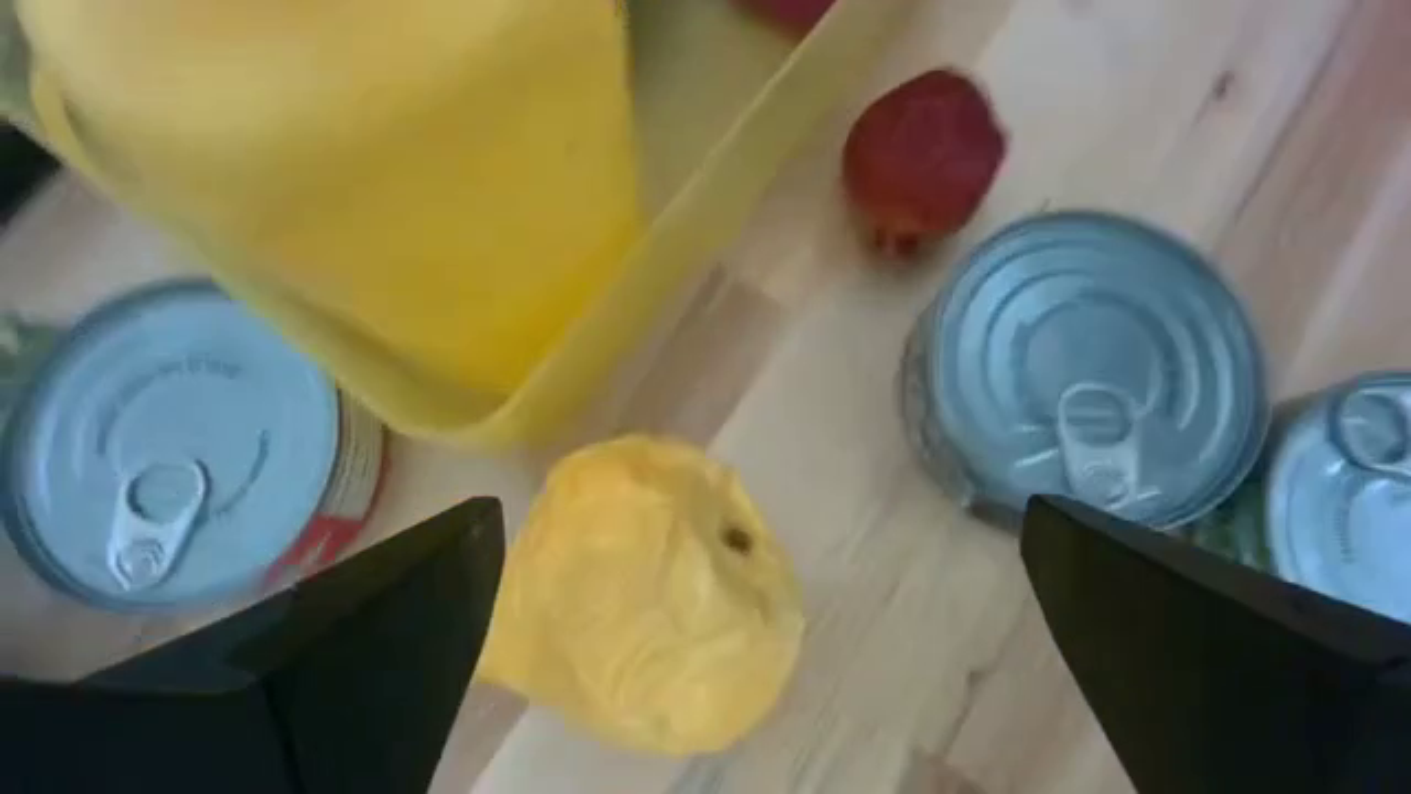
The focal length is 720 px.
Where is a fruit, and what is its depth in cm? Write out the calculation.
Location: (922, 153)
Opposite edges: (852, 200), (996, 121)
Size in the image = √((996 - 852)² + (200 - 121)²) = 164 px
Physical size ≈ 4.3 cm
Distance from the camera = focal length · physical size / size in the image = 720 · 4.3 / 164 = 18.9 cm
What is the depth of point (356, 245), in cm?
11.4
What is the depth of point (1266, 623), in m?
0.067
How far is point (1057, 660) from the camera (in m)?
0.193
